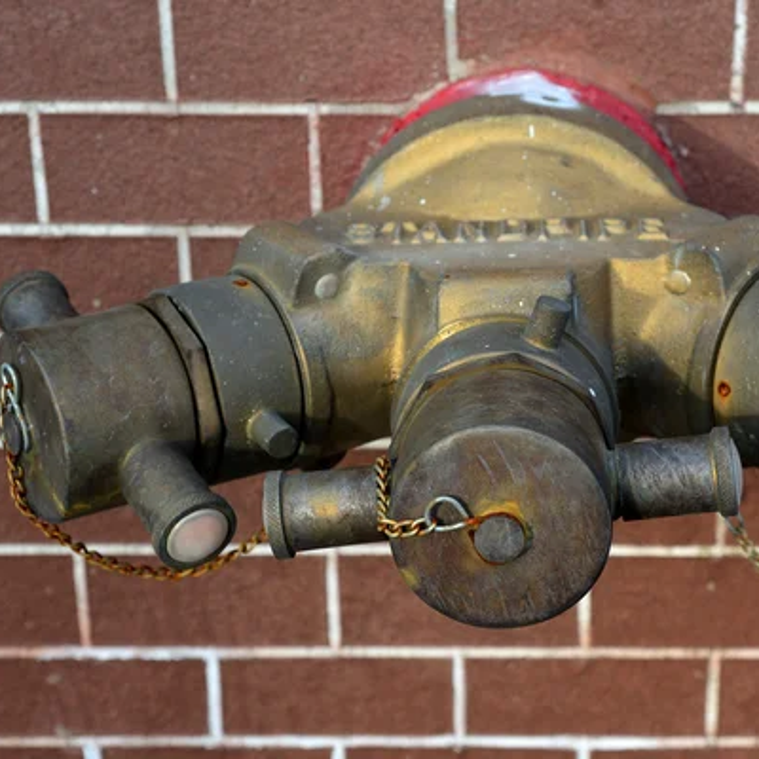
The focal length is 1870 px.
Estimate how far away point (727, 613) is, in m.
1.45
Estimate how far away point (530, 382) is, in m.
1.01
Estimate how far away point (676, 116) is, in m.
1.36
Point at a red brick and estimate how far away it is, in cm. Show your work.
Location: (175, 167)
Edge pixels: (46, 167), (306, 169)
Span in pixels = √((306 − 46)² + (169 − 167)²) = 260 px
Actual span ≈ 19.0 cm
Distance from the camera = focal length × actual span / span in pixels = 1870 × 19.0 / 260 = 136.7 cm
